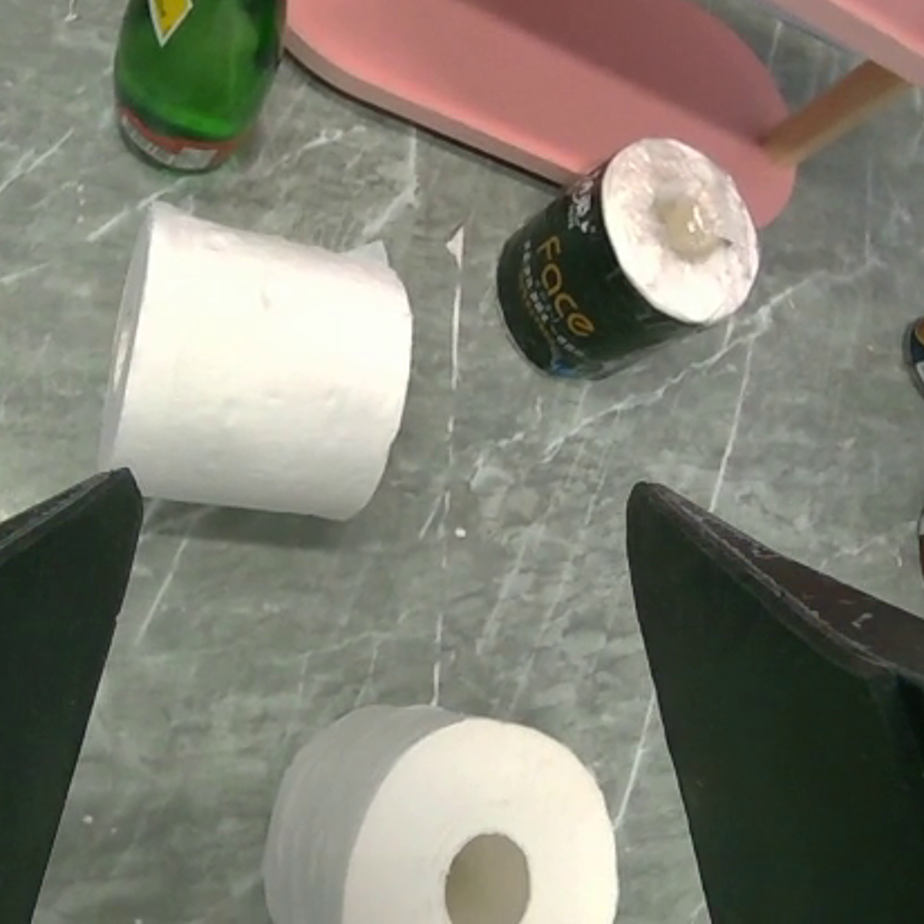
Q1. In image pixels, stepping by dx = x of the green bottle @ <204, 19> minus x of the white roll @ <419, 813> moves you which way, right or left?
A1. left

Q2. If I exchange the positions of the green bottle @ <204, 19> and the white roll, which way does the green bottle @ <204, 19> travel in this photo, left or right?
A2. right

